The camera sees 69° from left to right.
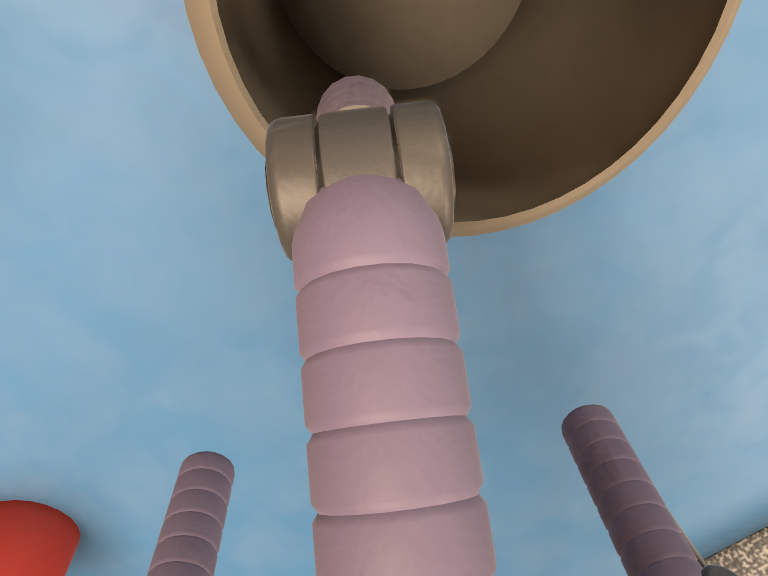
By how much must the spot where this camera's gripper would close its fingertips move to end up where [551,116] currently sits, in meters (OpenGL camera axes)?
(0.037, 0.055, 0.006)

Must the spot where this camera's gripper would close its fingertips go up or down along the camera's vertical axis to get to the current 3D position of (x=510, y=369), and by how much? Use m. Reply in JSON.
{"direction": "down", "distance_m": 0.022}

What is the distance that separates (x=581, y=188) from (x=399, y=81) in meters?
0.110

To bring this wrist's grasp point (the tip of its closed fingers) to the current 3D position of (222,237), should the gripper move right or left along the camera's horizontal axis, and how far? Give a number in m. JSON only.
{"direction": "left", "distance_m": 0.064}

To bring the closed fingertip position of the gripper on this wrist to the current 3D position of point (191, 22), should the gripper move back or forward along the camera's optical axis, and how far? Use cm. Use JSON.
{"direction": "back", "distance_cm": 5.1}

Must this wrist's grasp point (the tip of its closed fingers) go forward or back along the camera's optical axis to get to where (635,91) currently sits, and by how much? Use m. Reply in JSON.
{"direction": "back", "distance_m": 0.028}

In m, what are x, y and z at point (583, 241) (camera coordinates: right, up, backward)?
(0.082, 0.019, -0.229)

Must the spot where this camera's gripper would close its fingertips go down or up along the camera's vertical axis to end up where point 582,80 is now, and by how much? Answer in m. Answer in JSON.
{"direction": "up", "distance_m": 0.063}

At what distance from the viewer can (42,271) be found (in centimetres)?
22.0

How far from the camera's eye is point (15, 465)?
10.96 inches

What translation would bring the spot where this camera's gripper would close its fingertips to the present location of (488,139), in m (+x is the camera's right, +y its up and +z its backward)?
(0.025, 0.053, -0.004)

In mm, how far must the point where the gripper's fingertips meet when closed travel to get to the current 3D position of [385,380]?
92

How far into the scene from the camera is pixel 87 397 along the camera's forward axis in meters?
0.257

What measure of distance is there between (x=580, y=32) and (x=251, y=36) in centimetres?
7.7

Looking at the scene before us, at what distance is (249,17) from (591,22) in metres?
0.077

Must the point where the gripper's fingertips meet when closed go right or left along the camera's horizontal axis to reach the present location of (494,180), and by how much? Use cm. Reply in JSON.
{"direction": "right", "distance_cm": 2.3}

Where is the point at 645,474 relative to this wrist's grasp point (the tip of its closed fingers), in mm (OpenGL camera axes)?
(59, -26, 6)

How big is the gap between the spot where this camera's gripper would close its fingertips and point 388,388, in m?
0.092

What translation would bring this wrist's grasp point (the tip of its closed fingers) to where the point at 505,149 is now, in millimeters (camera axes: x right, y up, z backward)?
(27, 48, 5)

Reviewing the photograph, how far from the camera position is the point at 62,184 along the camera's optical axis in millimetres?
201
